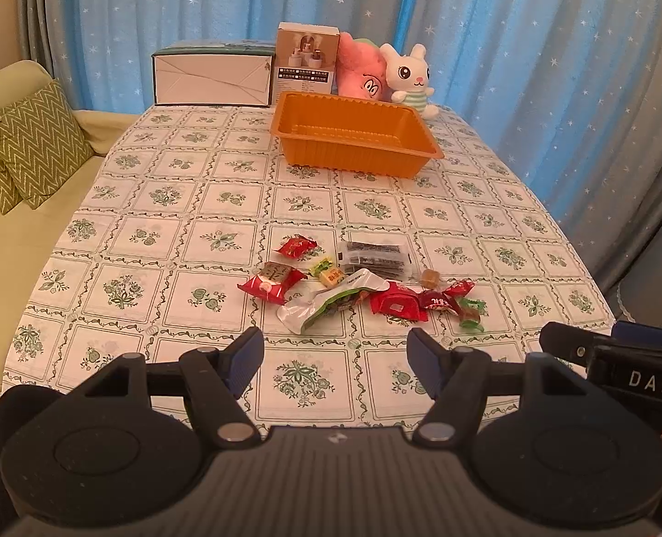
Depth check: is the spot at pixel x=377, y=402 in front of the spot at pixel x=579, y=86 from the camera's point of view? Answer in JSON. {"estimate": true}
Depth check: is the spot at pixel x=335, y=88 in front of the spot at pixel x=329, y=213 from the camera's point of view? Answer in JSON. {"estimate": false}
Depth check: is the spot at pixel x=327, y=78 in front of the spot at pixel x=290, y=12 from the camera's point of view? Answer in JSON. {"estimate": true}
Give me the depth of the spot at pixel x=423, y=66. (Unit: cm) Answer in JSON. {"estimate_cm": 67.3}
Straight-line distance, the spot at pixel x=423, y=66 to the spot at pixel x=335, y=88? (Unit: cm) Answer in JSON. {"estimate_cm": 21.6}
